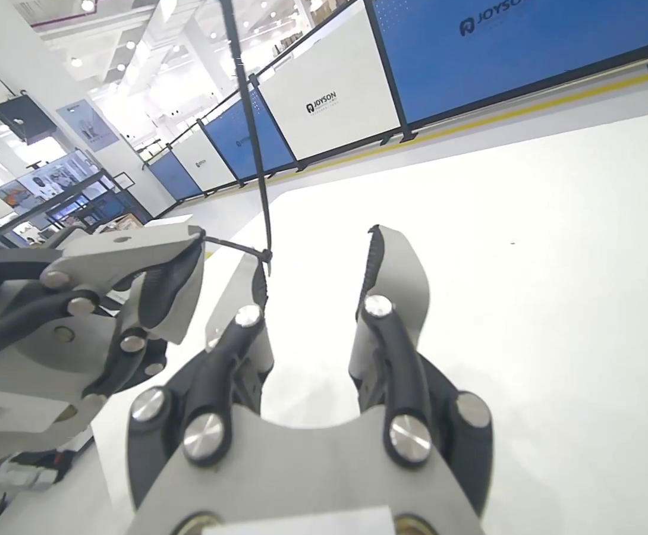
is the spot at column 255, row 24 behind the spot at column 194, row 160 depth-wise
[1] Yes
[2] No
1
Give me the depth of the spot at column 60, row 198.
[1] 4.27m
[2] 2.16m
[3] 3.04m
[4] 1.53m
3
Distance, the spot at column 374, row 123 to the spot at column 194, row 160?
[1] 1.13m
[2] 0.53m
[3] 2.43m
3
